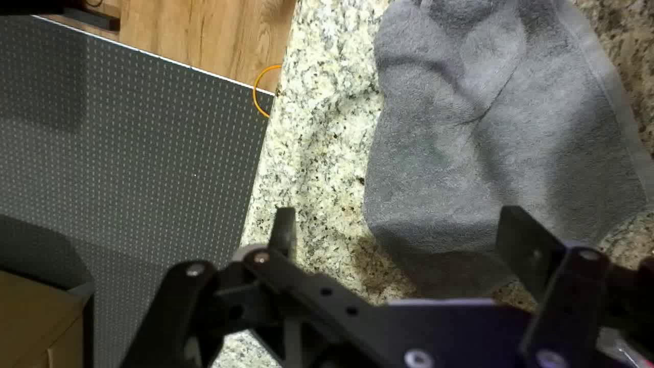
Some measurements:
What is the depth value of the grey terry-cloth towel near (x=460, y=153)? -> 416 mm from the camera.
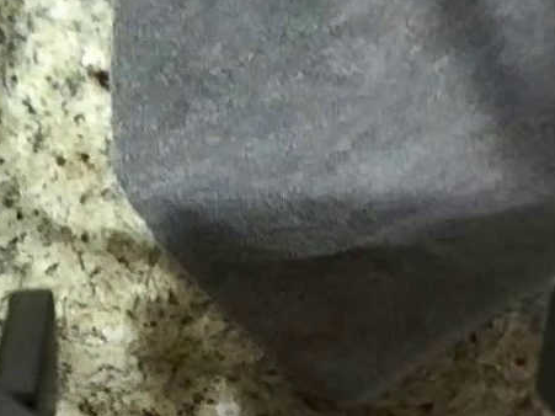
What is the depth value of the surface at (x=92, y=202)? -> 446 mm from the camera.
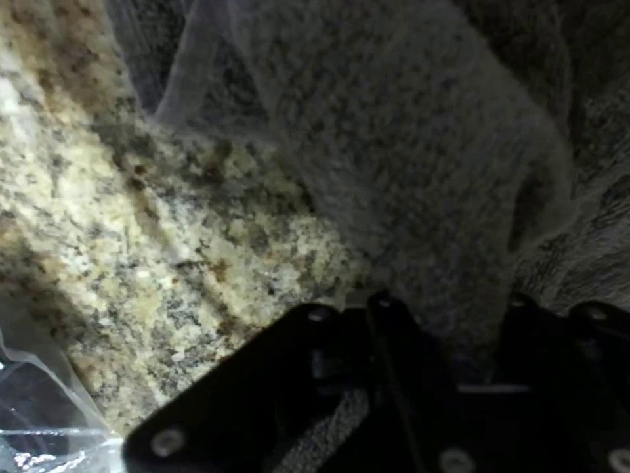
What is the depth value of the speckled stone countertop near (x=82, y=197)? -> 179 mm from the camera.
